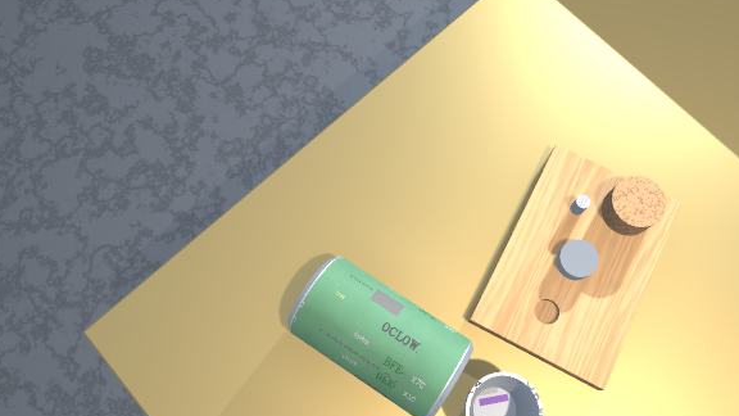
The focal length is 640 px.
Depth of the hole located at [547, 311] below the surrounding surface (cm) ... 0.6
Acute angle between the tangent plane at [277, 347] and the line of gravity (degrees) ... 90
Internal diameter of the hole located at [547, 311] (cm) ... 1.9
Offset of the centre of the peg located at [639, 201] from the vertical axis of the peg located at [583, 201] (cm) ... 3.9
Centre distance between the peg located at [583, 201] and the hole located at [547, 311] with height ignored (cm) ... 8.6
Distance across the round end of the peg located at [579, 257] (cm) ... 2.9
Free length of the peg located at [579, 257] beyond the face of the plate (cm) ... 1.5
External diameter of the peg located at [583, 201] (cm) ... 1.1
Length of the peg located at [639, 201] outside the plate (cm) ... 2.9
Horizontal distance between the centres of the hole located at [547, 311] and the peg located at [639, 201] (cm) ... 10.4
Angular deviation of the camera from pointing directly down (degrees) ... 16
